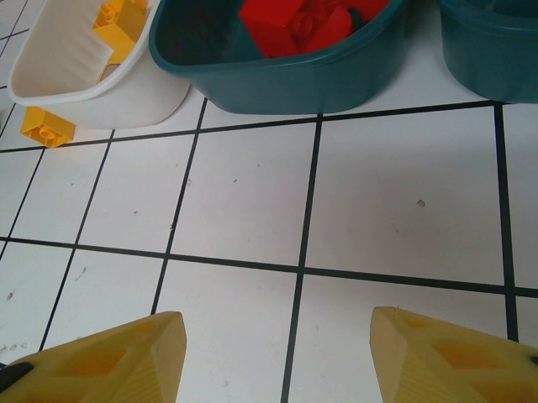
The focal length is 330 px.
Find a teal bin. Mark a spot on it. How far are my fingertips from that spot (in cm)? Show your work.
Where the fingertips would meet: pixel (276, 327), depth: about 9.3 cm
Teal bin: pixel (200, 42), depth: about 25.0 cm
Forward = object depth - fingertip depth = 25.0 - 9.3 = 15.7 cm
Right of the fingertips: about -5.4 cm
Down from the fingertips: about -15.8 cm
Total distance = sqrt(forward^2 + right^2 + down^2) = sqrt(15.7^2 + (-5.4)^2 + (-15.8)^2) = 22.9 cm
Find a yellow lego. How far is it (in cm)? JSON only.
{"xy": [45, 128], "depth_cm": 31.5}
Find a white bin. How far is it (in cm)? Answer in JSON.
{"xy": [62, 59], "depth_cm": 32.0}
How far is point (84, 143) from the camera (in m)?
0.321
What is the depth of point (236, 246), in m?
0.213
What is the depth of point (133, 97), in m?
0.244
